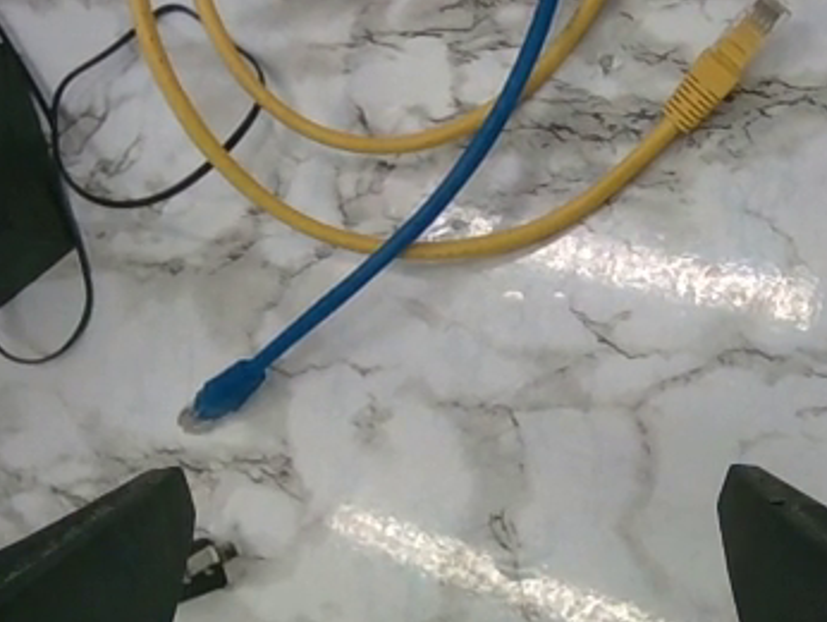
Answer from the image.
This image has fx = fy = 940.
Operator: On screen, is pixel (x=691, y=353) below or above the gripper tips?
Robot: Above
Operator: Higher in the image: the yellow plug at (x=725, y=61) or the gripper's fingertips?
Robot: The yellow plug at (x=725, y=61)
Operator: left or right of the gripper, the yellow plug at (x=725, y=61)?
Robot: Right
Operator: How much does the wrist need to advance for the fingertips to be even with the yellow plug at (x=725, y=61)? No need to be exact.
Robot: 6 inches
